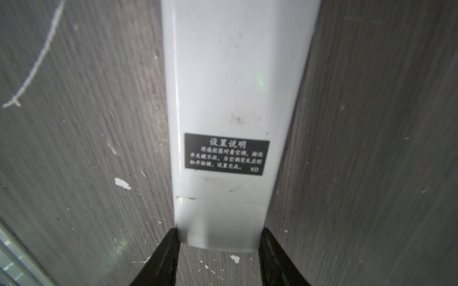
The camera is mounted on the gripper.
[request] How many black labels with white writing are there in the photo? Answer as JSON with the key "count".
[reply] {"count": 1}
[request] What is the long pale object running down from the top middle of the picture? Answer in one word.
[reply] Remote
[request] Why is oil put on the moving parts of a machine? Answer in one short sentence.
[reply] Oil reduces friction and wear between the parts that rub together.
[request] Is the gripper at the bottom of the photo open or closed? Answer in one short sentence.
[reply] The gripper is partly open, with a gap between its two dark fingers.
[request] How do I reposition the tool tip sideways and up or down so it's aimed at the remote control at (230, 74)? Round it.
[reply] 1 cm to the right / 8 cm up
